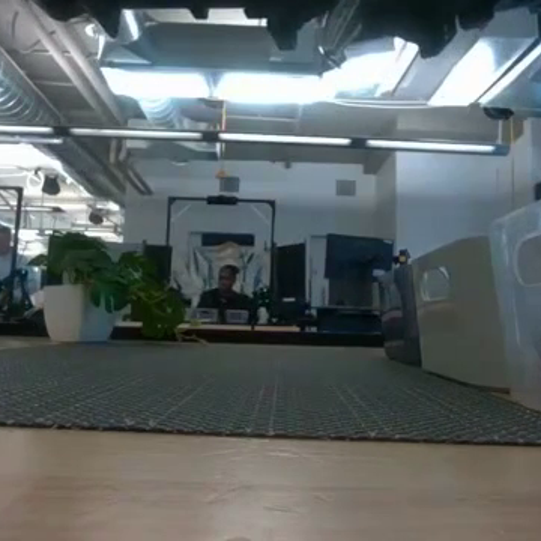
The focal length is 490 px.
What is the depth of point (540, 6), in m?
0.341
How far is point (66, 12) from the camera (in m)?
0.386
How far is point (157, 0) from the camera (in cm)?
35.5
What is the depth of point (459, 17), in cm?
38.1
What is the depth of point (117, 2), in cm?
36.1
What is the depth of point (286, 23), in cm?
42.7
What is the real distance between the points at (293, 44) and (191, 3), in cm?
9.6
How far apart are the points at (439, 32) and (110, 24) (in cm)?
26.1
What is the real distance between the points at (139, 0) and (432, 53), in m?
0.235
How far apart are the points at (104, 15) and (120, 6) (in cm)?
2.0
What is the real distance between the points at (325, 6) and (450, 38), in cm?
10.4
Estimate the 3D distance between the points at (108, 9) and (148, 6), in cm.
2.8
